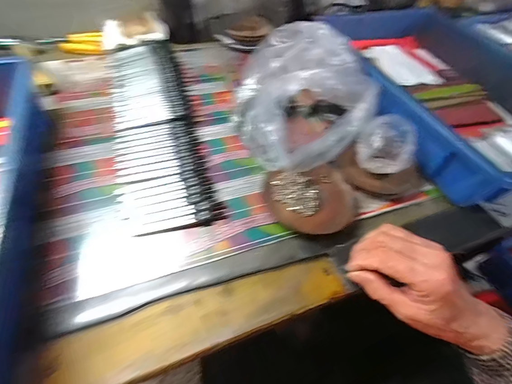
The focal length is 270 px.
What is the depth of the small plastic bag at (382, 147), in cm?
36.8
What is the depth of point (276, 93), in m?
0.341
